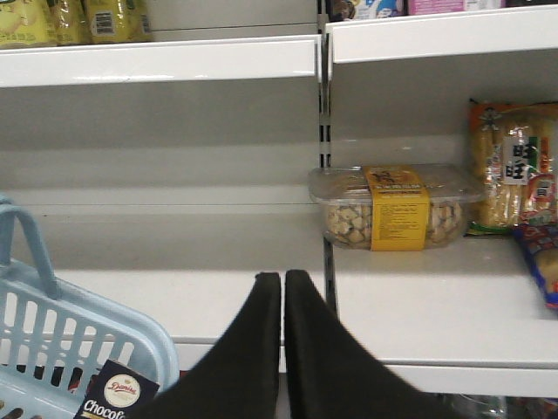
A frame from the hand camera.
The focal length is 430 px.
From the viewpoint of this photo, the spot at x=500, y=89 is 66.8 cm away.
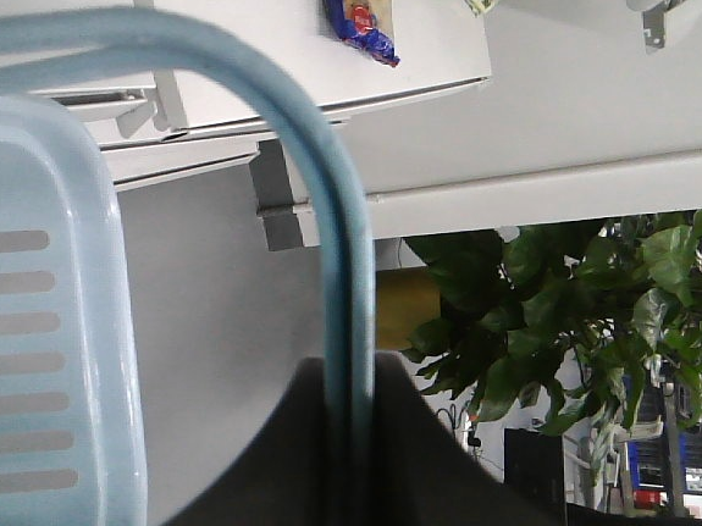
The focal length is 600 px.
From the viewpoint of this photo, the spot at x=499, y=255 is 176.5 cm away.
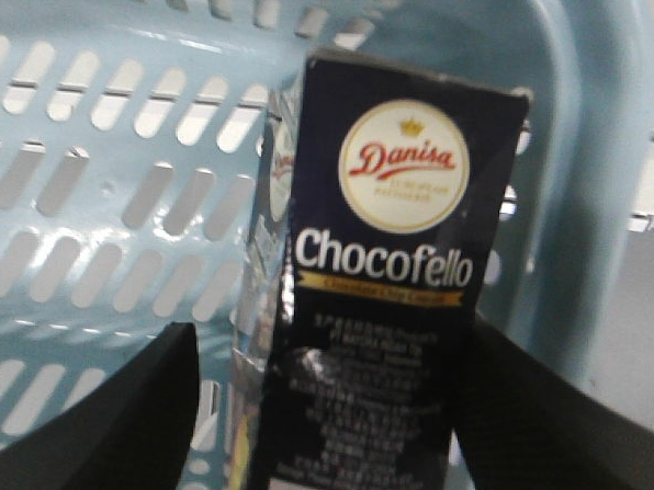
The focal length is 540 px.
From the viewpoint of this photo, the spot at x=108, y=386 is 8.8 cm away.
